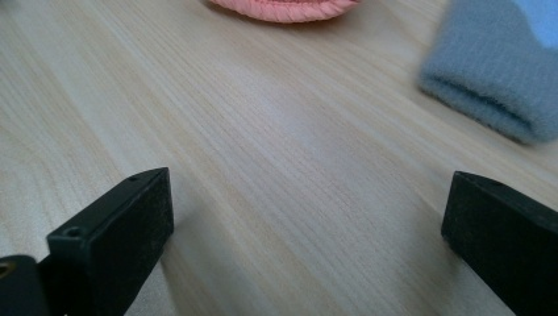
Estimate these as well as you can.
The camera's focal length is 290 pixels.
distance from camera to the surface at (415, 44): 0.14 m.
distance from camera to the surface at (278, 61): 0.13 m.
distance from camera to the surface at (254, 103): 0.12 m.
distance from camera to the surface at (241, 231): 0.10 m.
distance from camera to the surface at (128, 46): 0.14 m.
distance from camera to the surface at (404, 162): 0.11 m.
